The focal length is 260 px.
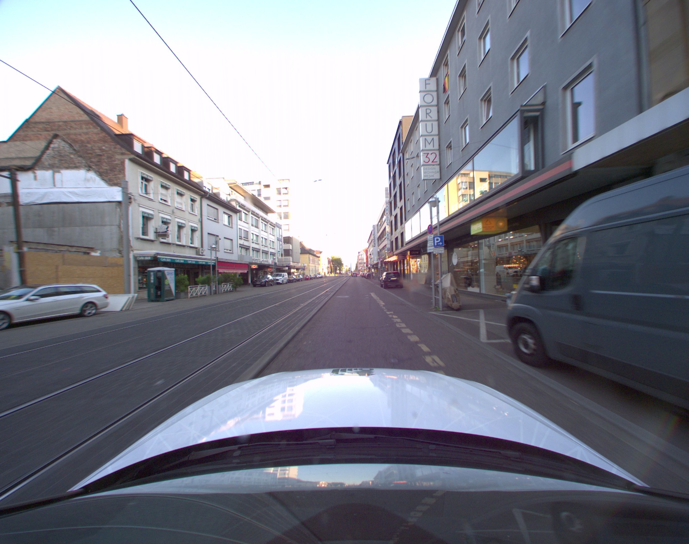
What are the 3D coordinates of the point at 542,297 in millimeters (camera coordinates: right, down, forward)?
(2795, 385, 3730)

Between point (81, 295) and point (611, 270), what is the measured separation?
55.4 feet

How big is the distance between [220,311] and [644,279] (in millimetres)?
11649

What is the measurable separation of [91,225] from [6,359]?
18.8 m

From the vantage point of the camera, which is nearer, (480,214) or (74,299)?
(480,214)

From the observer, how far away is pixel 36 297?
31.5 ft

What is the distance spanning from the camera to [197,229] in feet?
88.5

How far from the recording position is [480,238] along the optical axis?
13407 millimetres

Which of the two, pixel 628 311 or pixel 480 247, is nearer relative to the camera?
pixel 628 311

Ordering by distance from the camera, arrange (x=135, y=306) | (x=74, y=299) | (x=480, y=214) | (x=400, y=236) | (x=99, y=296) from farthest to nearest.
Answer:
(x=400, y=236), (x=135, y=306), (x=99, y=296), (x=74, y=299), (x=480, y=214)

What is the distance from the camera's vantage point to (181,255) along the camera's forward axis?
2195 centimetres

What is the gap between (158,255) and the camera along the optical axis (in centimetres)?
1943

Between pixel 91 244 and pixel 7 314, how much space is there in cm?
1214

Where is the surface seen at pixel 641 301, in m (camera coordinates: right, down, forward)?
(2.78, 0.29, 2.45)

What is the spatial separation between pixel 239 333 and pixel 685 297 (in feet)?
23.2

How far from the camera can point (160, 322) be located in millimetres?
8364

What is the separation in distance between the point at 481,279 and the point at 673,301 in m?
12.2

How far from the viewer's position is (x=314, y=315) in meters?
9.04

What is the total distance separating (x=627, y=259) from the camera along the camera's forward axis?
8.47ft

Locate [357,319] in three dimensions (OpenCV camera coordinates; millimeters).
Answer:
(272, 1564, 8402)

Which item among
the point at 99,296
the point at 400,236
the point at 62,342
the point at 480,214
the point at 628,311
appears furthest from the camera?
the point at 400,236

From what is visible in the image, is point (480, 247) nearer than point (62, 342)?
No

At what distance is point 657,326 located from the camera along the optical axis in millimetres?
2349
